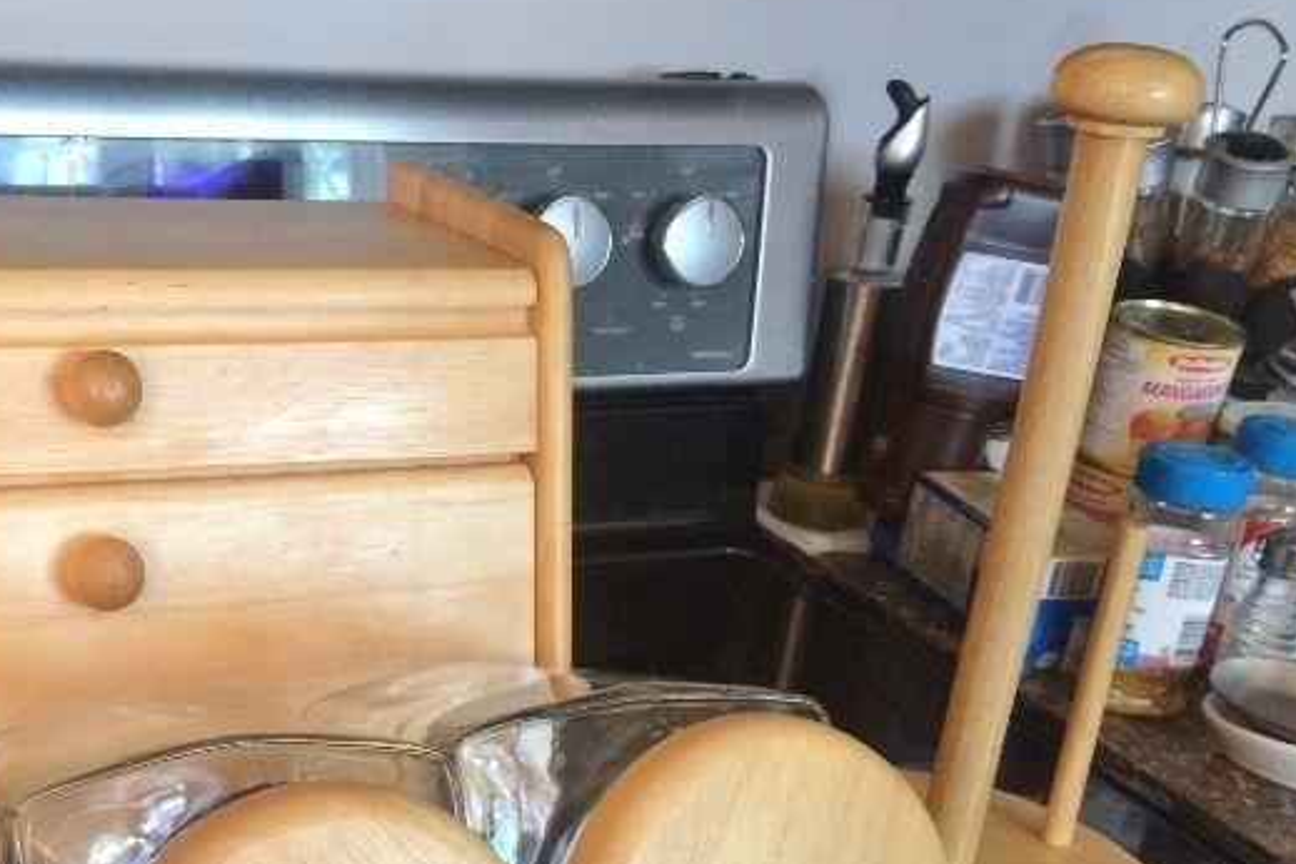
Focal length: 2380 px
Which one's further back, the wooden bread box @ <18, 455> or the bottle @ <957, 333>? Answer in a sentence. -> The bottle is more distant.
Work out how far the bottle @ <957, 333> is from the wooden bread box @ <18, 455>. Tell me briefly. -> 22.3 in
